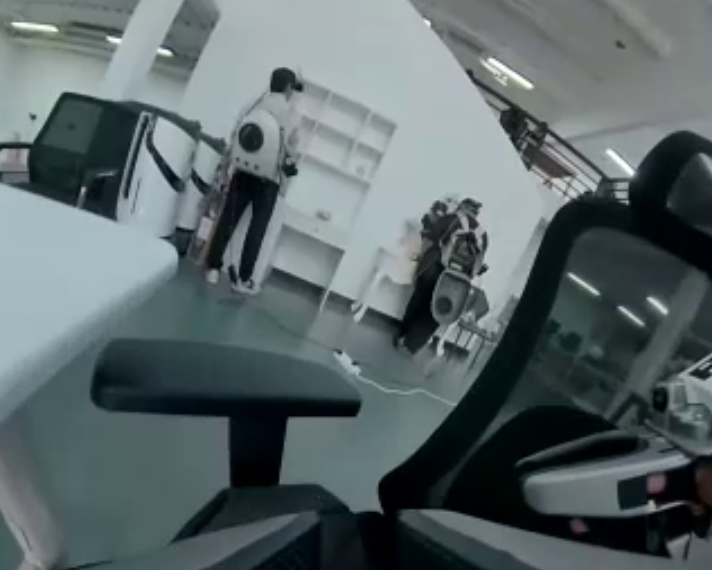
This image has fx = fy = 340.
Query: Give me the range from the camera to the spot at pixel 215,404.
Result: 0.237 m.
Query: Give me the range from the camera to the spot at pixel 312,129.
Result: 3.056 m.
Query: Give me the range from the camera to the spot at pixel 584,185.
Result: 5.194 m.
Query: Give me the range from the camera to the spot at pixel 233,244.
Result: 2.671 m.
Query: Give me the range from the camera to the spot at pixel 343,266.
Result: 3.326 m.
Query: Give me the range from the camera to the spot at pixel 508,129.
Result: 4.851 m.
